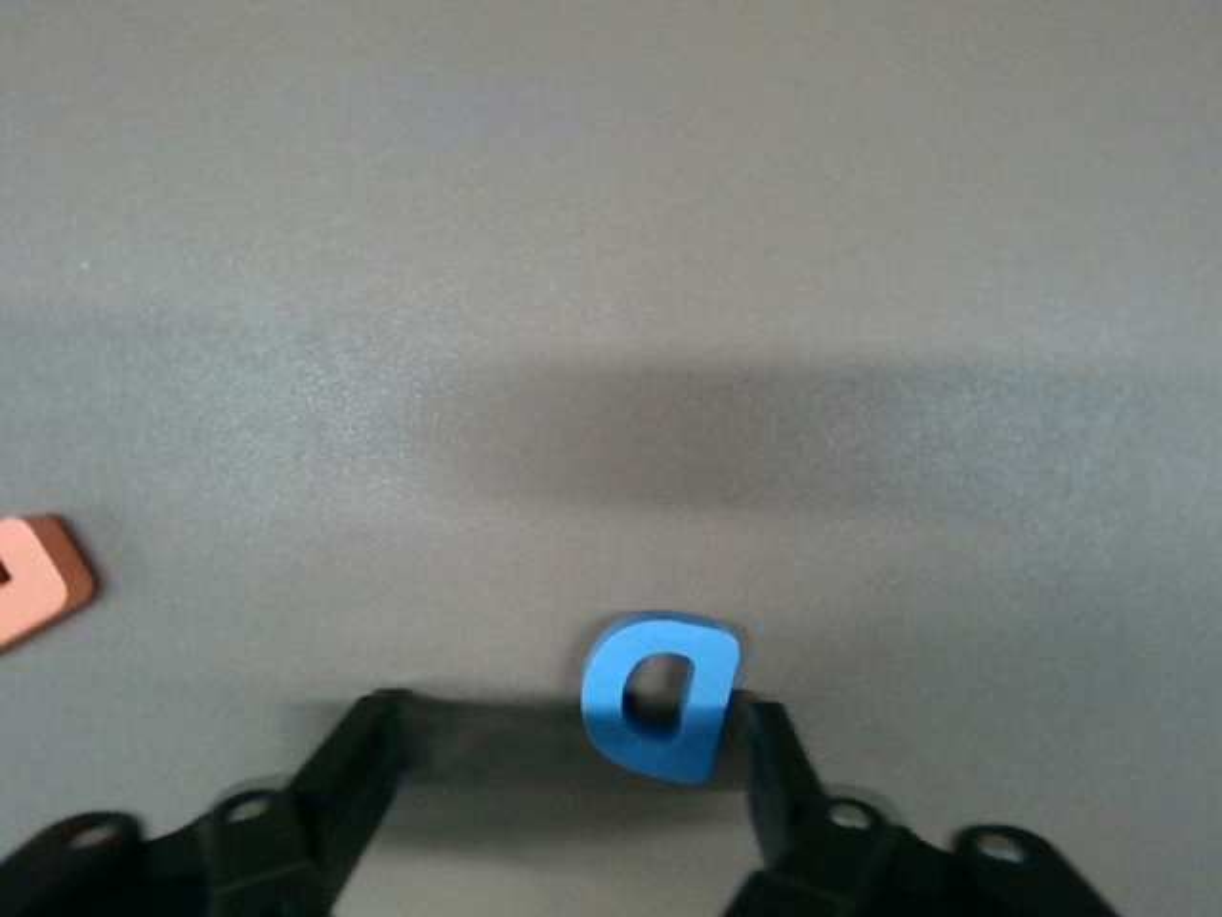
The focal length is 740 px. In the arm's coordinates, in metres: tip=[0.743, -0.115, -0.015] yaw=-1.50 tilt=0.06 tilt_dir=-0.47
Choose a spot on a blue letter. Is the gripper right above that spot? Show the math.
Blue letter: pixel (680, 753)
Going straight down, the gripper lands at: (570, 746)
Offset right in the picture ~ 0.022 m
Offset up in the picture ~ 0.005 m
Picture right, in the arm's axes = (cos(yaw), sin(yaw)) = (cos(-1.50), sin(-1.50)) = (0.071, -0.997)
Picture up, in the arm's axes = (-sin(yaw), cos(yaw)) = (0.997, 0.071)
Move = offset right * picture right + offset up * picture up = 0.022 * (0.071, -0.997) + 0.005 * (0.997, 0.071) = (0.007, -0.022) m
Target = tip + move = (0.743, -0.115) + (0.007, -0.022) = (0.750, -0.137) m
Length of the move = sqrt(0.007**2 + (-0.022)**2) = 0.023 m
Lined up (within 0.02 m)? 0.023 >= 0.02, so no
